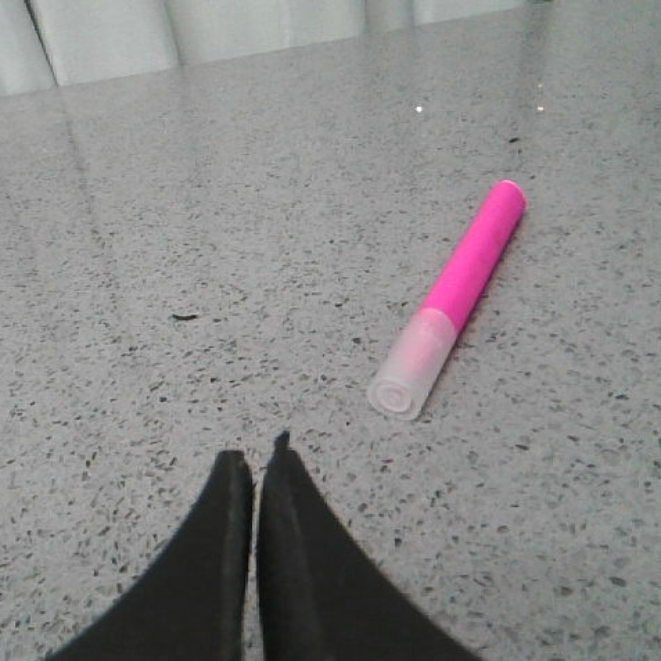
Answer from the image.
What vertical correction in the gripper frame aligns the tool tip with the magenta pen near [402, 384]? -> down 0.022 m
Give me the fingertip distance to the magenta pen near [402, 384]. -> 0.098 m
